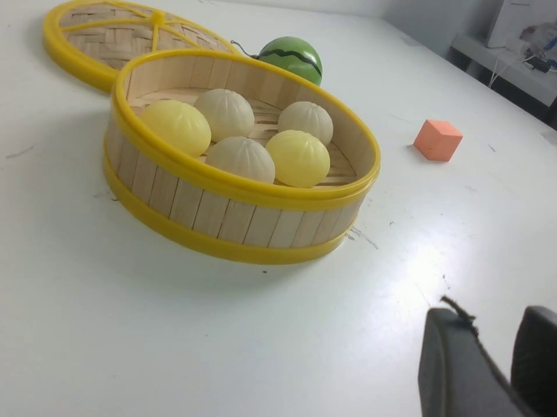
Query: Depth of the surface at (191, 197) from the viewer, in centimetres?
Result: 35.1 cm
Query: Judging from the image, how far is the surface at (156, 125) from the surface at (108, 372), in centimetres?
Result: 17.8 cm
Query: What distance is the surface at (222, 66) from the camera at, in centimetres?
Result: 50.9 cm
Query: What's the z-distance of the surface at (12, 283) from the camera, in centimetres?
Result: 30.3 cm
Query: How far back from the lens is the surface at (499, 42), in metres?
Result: 1.295 m
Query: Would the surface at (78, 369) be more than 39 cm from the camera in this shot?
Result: Nope
